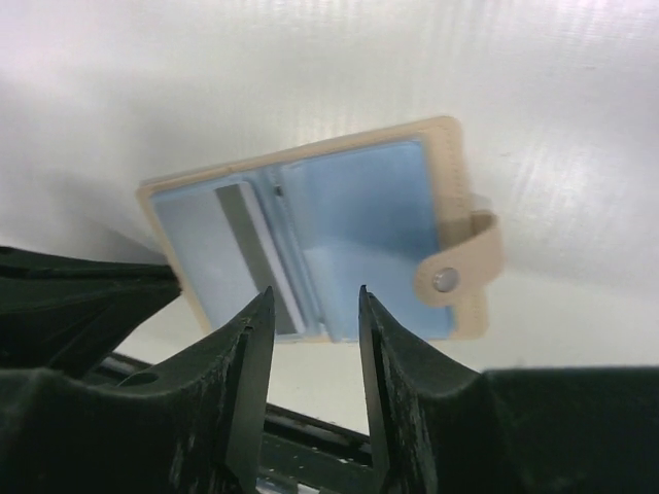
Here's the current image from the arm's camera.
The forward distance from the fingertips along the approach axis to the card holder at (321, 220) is 5 cm.
